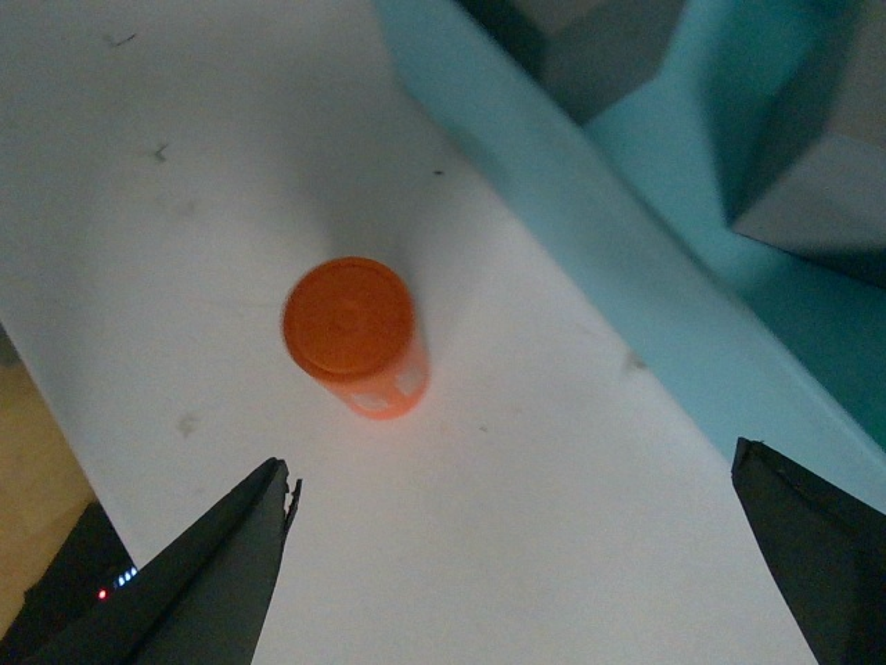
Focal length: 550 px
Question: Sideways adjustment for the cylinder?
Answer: 3.8 centimetres to the left.

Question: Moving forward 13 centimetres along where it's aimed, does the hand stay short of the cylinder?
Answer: No.

